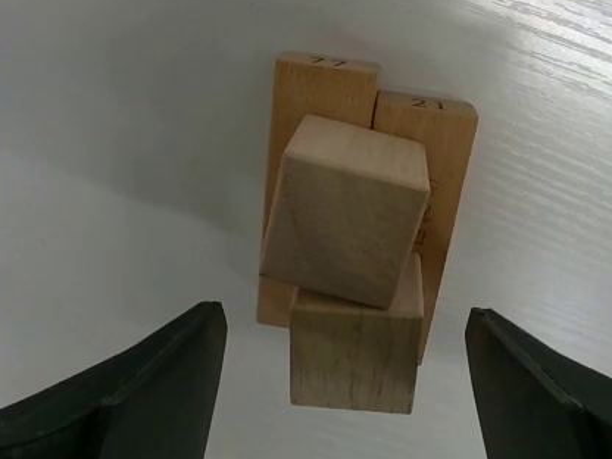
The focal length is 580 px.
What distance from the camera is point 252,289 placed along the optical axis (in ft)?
0.586

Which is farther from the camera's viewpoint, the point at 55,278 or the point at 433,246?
the point at 55,278

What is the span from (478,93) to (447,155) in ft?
0.062

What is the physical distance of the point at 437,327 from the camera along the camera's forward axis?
176mm

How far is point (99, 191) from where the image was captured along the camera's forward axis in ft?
0.561

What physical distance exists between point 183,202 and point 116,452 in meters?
0.095

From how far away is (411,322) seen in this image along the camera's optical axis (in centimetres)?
12.4

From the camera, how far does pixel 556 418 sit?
0.265 feet

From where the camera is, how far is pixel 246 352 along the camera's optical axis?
0.622 ft

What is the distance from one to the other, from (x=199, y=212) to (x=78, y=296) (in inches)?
2.06

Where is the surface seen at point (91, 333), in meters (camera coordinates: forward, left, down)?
(0.194, 0.070, 0.034)

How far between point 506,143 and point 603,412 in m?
0.088

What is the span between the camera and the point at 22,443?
63mm

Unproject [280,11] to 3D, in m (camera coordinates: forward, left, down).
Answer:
(0.142, 0.006, -0.053)

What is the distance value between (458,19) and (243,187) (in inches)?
2.83

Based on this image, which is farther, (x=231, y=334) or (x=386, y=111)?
(x=231, y=334)

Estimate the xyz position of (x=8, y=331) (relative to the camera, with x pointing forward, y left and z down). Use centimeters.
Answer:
(19.9, 9.8, 3.4)

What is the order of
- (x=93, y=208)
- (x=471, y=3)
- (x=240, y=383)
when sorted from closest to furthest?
(x=471, y=3), (x=93, y=208), (x=240, y=383)

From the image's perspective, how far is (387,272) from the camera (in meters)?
0.122

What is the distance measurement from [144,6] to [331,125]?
5.7 centimetres

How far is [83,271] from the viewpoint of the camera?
0.184 metres

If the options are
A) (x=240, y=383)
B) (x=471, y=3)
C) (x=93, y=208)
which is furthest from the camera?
(x=240, y=383)

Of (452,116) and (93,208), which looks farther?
(93,208)
